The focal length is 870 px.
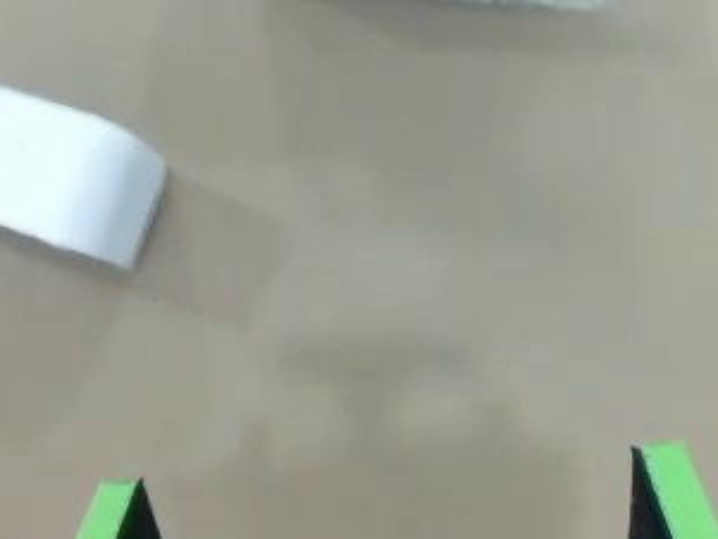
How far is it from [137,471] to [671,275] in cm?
24.2

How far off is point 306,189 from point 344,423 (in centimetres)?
9.9

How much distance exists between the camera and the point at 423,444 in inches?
13.76

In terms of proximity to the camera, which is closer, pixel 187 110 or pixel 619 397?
pixel 619 397

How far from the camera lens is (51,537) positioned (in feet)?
1.151

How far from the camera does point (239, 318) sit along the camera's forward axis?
0.360 m

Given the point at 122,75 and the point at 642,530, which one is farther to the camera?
the point at 122,75

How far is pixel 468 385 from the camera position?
35.2 cm

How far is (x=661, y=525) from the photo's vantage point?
11.7 cm

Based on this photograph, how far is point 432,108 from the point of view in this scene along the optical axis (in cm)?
36.8

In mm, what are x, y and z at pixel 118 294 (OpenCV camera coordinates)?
(-104, 11, 364)

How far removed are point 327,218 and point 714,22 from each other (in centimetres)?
20.1

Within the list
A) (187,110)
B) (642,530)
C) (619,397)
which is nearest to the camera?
(642,530)

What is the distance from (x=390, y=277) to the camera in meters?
0.360

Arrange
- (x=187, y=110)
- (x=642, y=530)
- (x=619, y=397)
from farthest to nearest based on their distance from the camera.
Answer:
(x=187, y=110), (x=619, y=397), (x=642, y=530)

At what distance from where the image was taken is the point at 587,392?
0.349 metres

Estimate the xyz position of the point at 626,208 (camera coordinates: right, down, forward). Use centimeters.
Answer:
(11.4, -2.6, 35.9)

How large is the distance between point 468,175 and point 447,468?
12.3cm

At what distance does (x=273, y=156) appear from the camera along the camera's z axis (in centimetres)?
36.9

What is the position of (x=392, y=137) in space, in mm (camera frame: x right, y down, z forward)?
(14, -57, 368)

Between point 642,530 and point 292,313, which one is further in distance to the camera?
point 292,313

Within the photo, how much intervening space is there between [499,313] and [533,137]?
0.255 ft

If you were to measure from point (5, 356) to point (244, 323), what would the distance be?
11.0 cm
